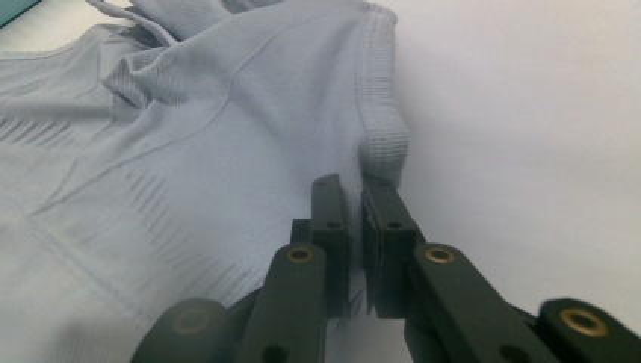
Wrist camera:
distance from camera to the point at (256, 223), in millimetres? Answer in a sentence.

I'd estimate 149 mm.

Could you work out the distance between the point at (413, 44) and the point at (59, 209), in millimetres? Tell me briefly.

Just about 246 mm.

Does the point at (316, 262) or the point at (91, 136) sit farther from the camera? Answer in a sentence.

The point at (91, 136) lies farther out.

Measure how far the point at (552, 221) and the point at (316, 262) are from each other. Report lengths in millimetres. Tell me briefly.

About 138 mm, straight-line.

